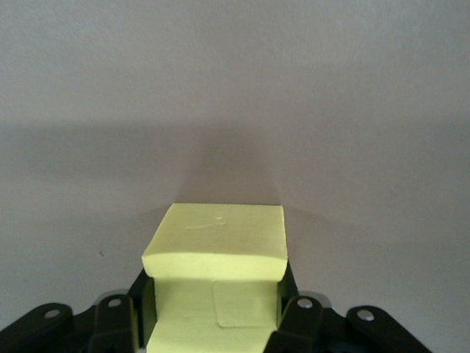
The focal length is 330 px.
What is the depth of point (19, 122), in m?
0.179
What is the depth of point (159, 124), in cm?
17.5
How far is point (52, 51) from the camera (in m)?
0.167
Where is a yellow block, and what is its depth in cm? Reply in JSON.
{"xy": [214, 257], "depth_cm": 13.2}
